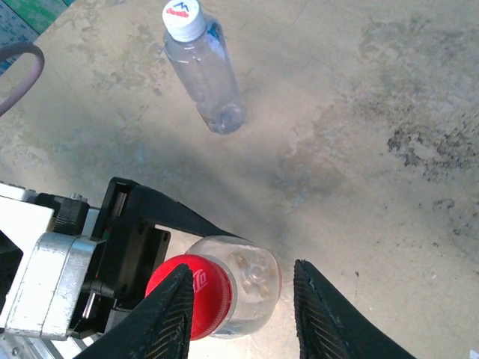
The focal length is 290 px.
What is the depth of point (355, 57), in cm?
39.6
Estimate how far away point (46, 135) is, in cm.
45.3
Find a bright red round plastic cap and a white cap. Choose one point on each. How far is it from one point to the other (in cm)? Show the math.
Bright red round plastic cap: pixel (211, 296), depth ~ 10.6 cm
White cap: pixel (184, 21), depth ~ 23.0 cm
Difference across the image ~ 17.0 cm
Depth difference = 23.0 - 10.6 = 12.4 cm
Straight-line distance = sqrt(difference across the image**2 + depth difference**2) = sqrt(17.0**2 + 12.4**2) = 21.0 cm
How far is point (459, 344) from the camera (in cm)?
28.6
